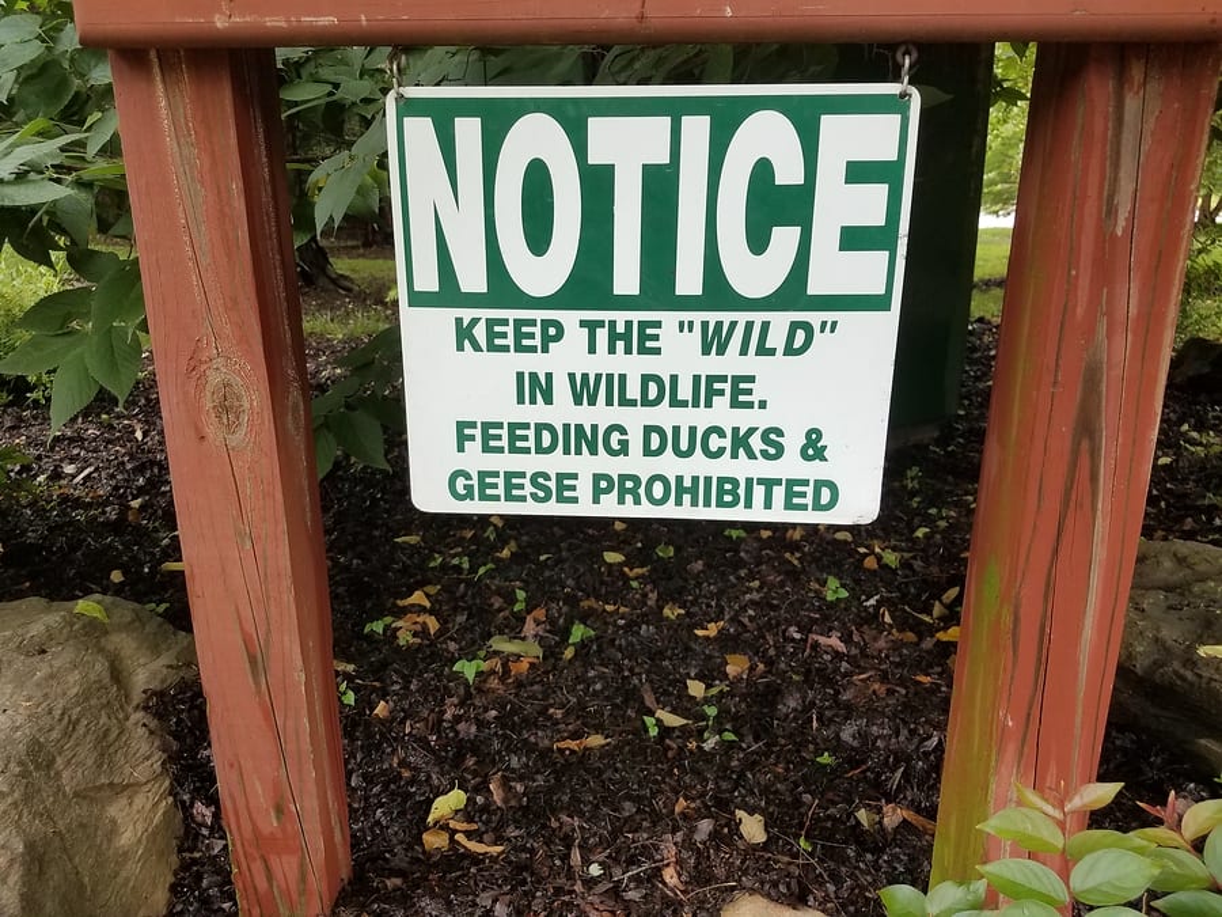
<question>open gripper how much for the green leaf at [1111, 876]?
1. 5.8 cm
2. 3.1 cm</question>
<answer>2</answer>
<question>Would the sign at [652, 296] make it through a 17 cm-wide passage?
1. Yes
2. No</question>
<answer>2</answer>
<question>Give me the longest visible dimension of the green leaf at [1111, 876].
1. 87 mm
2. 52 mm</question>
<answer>2</answer>
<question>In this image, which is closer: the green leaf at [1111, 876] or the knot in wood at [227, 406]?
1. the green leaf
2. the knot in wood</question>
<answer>1</answer>
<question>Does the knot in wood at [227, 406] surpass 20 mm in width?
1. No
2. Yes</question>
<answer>2</answer>
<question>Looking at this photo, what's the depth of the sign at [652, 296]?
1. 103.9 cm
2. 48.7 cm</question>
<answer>1</answer>
